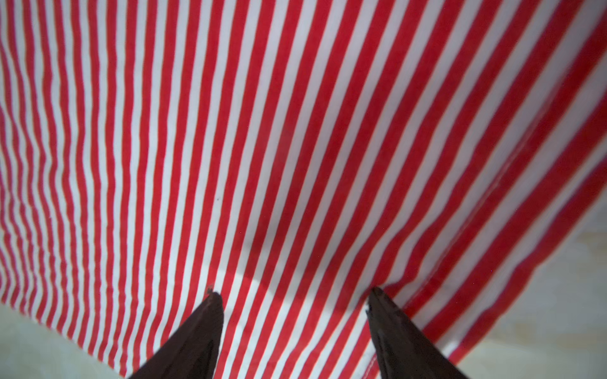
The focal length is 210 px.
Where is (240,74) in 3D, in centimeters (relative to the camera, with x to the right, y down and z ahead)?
(-2.4, -4.3, 8.9)

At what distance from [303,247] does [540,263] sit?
89 mm

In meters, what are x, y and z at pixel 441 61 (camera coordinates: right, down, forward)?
(0.051, -0.040, 0.074)

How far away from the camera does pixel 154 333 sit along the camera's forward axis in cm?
14.3

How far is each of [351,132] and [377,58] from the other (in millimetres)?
26

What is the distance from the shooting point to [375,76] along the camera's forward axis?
0.262 ft

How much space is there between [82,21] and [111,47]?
0.016 m

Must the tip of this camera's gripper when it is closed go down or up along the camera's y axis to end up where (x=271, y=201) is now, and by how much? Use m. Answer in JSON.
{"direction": "up", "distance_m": 0.043}

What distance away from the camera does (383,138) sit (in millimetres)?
85

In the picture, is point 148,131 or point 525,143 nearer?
point 525,143

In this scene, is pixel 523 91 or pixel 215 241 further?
pixel 215 241

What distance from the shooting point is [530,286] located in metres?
0.080

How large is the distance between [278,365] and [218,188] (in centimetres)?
10.2

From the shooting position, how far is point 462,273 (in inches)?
3.53

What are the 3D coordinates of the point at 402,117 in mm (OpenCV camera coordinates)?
(40, -24, 82)

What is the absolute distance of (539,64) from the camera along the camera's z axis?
0.066m

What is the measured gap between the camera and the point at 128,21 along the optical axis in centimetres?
9.1

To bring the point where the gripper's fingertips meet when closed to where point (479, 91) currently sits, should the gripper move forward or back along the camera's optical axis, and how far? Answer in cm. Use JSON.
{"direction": "back", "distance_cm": 2.1}

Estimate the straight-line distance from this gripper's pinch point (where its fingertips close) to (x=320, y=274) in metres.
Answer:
0.017

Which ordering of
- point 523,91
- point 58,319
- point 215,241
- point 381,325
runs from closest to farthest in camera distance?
point 523,91 < point 381,325 < point 215,241 < point 58,319

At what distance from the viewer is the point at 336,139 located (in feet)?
0.290

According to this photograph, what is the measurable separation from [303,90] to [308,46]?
15 millimetres

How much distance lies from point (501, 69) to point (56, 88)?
19.6 centimetres

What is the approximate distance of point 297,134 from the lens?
91mm

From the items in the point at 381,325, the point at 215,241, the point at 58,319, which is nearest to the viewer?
the point at 381,325

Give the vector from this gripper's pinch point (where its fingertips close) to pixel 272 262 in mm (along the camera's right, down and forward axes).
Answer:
(-13, -14, 13)

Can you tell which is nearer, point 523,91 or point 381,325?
point 523,91
